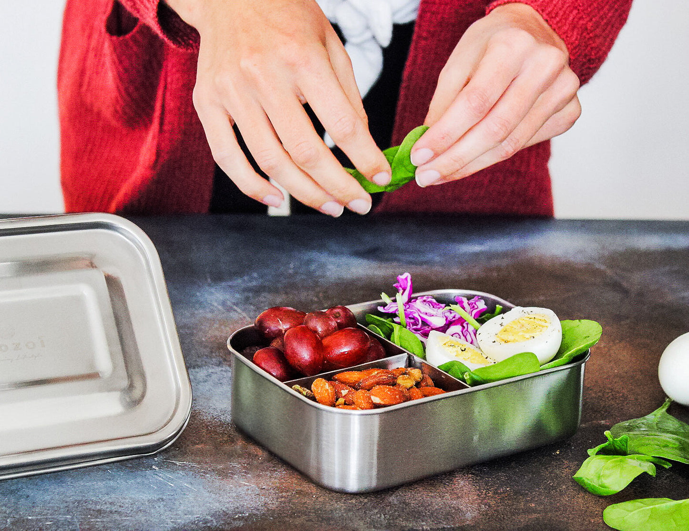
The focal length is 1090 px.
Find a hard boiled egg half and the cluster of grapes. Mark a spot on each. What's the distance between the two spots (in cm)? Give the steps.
Hard boiled egg half: at (521, 334), depth ≈ 63.6 cm
Cluster of grapes: at (313, 342), depth ≈ 60.6 cm
Gap in the image plane ≈ 12.1 cm
Depth gap = 63.6 - 60.6 = 3.0 cm
Total distance = √(gap in the image plane² + depth gap²) = √(12.1² + 3.0²) = 12.5 cm
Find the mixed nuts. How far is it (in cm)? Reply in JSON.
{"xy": [371, 388], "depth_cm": 59.1}
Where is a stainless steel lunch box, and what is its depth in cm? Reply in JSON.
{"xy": [404, 424], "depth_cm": 55.2}
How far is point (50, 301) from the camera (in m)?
0.62
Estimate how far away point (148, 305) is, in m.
0.63
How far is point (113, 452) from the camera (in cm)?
55.8
